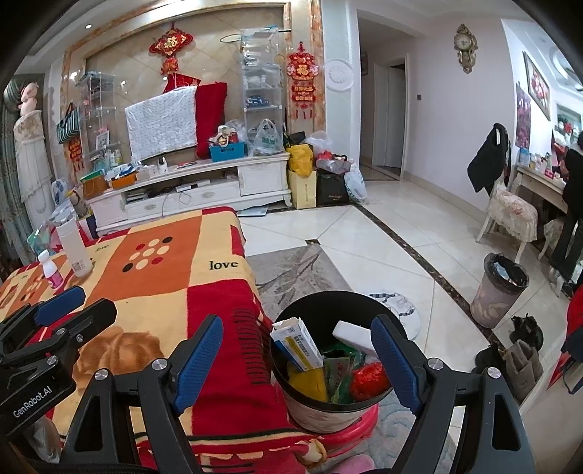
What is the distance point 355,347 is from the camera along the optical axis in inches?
13.14

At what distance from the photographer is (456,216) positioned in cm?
183.9

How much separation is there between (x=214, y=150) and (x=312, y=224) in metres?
0.990

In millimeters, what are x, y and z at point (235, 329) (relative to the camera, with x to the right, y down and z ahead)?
(-77, 95, 286)

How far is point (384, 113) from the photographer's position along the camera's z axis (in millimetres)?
3116

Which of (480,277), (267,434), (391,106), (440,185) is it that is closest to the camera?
(267,434)

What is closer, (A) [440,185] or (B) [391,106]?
(A) [440,185]

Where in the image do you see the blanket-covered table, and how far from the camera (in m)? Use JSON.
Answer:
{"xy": [153, 292], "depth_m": 0.347}

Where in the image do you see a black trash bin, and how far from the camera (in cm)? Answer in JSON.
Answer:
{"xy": [350, 303], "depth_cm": 37.1}

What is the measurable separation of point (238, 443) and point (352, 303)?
0.921ft

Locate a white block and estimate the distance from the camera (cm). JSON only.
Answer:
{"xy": [352, 335], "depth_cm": 33.0}

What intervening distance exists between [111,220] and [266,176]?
1.512m

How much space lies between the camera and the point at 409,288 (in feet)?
3.435

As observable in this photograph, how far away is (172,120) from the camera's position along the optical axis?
1558 millimetres

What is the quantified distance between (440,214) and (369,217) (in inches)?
33.40

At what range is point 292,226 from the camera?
165.2 cm

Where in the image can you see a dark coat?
(489, 161)

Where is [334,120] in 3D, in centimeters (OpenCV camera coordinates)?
(41.1, -137.6, 191.5)

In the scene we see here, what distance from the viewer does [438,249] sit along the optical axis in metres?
1.349

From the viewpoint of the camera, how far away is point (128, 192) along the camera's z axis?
1.564m

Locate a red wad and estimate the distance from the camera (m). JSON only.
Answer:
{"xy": [370, 376], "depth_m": 0.266}
